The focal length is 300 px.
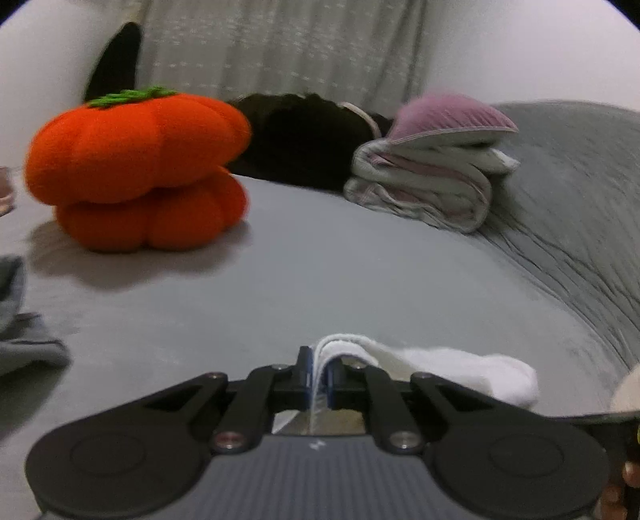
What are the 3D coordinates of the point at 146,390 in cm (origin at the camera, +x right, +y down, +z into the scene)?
(-12.9, 8.3, 18.4)

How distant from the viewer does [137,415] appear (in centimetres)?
6.2

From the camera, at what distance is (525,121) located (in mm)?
791

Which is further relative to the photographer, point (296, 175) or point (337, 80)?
point (337, 80)

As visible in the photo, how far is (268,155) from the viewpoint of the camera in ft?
2.865

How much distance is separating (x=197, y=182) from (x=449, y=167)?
2.469 ft

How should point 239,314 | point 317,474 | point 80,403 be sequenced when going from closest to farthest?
point 317,474 < point 80,403 < point 239,314

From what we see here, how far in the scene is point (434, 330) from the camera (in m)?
0.342

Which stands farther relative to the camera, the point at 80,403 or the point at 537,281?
the point at 537,281

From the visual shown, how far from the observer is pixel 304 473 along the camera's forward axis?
0.051 meters

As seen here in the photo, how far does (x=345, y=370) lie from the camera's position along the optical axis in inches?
4.42

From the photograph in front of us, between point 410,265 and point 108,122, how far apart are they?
1.691 ft

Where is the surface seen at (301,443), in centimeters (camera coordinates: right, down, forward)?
(-0.4, 3.8, 6.0)

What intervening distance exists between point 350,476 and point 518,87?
1.744 metres

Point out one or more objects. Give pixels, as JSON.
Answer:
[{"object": "white garment", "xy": [460, 372]}]

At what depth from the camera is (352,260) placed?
18.89 inches

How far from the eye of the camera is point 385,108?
2.064 meters

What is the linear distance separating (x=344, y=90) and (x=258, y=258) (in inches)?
85.75
